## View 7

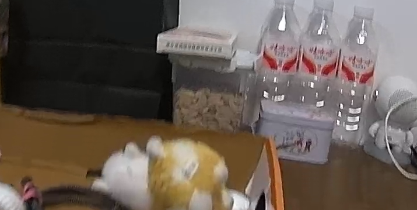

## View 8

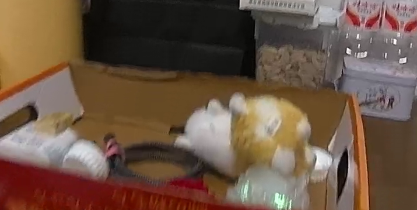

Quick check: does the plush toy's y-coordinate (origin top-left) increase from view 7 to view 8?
no
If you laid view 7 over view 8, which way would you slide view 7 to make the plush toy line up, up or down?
up
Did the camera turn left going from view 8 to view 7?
no
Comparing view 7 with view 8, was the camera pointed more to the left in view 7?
no
